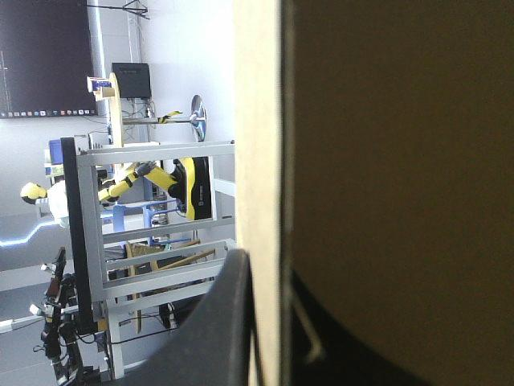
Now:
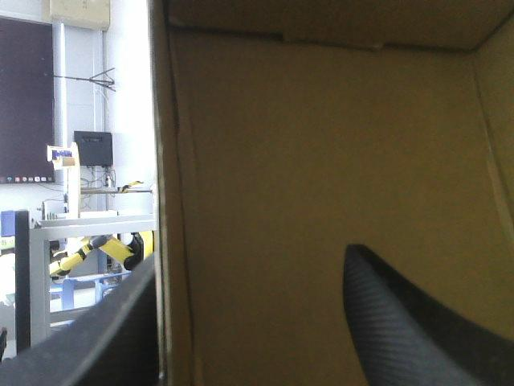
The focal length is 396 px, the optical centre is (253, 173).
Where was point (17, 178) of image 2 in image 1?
[62, 112]
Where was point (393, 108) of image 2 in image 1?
out of view
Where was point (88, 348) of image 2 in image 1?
on the gripper
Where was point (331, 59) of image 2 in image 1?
out of view
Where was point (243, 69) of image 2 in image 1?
out of view
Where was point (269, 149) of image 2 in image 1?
out of view
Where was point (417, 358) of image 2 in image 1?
on the gripper
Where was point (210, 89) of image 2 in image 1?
out of view
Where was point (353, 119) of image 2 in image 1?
out of view
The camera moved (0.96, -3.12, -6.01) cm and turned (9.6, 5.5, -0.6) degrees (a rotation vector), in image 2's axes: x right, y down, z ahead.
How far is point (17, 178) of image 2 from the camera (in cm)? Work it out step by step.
In image 1: (62, 112)
Lens distortion: small
Corrected for the turn = (62, 112) rotated by (-9.6, -5.5, 0.6) degrees = (16, 175)
Shift in y = 175 - 178 = -3 px, too small to triangulate
Depth ~ 439.3 cm
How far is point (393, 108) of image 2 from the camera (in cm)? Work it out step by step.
In image 1: out of view, so can't triangulate
Depth ~ 17.2 cm
